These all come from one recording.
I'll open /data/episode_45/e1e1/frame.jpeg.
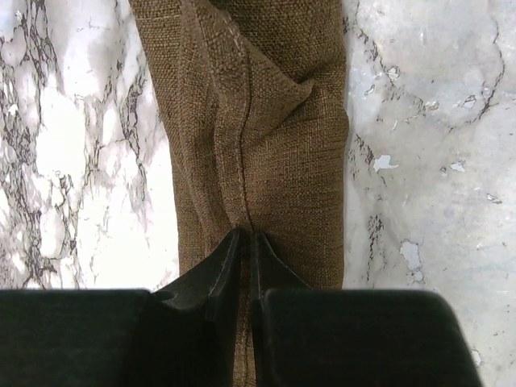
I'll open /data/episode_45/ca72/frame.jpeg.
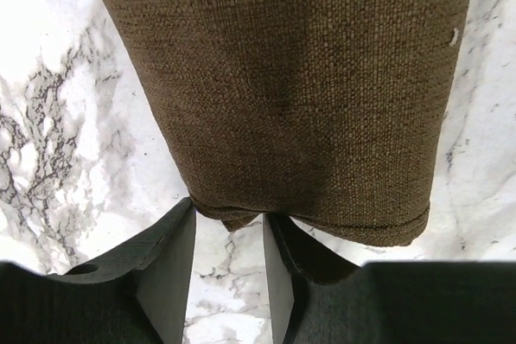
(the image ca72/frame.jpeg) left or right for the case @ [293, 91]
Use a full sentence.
With respect to the fingers, the case @ [293, 91] is located on the right.
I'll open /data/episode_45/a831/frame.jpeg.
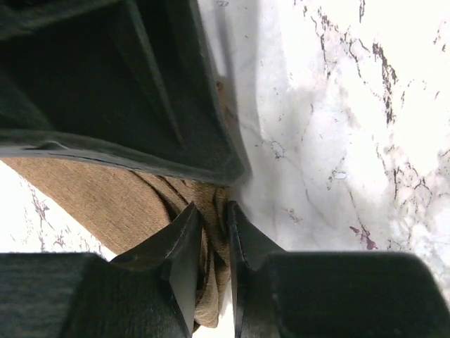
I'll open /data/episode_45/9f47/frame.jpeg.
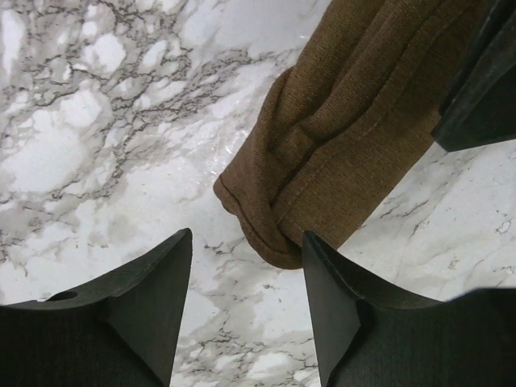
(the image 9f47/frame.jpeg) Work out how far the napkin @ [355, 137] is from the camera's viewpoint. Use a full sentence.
Along the camera's viewing axis, the napkin @ [355, 137] is 6.3 inches out.
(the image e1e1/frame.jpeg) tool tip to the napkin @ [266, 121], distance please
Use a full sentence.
Distance from the claw tips to the napkin @ [266, 121] is estimated at 2.2 inches.
